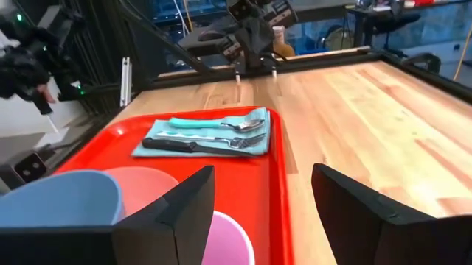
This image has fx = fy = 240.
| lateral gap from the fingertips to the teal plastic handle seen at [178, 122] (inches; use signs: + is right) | -5.3 |
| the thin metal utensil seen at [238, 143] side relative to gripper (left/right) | left |
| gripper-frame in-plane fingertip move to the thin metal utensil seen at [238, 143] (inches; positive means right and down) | -0.6, 3.9 |
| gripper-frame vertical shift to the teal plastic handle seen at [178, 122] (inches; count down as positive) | 3.6 |
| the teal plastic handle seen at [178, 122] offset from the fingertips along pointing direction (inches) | 13.9 |
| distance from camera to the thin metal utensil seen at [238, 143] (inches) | 15.6 |
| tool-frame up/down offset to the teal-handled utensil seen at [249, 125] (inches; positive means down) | 3.2 |
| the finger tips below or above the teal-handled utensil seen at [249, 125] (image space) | below |
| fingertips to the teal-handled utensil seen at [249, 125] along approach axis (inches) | 12.1 |
